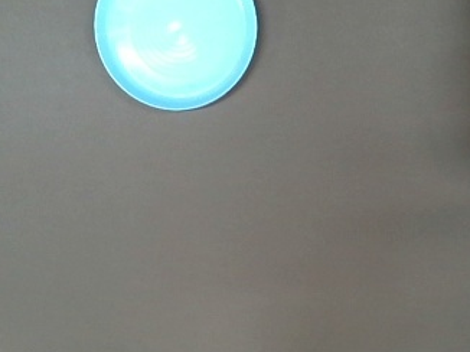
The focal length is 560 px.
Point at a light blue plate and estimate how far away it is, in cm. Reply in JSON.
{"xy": [175, 20], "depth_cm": 64.2}
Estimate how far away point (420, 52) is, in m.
0.643
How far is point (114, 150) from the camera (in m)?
0.674
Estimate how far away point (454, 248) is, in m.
0.680
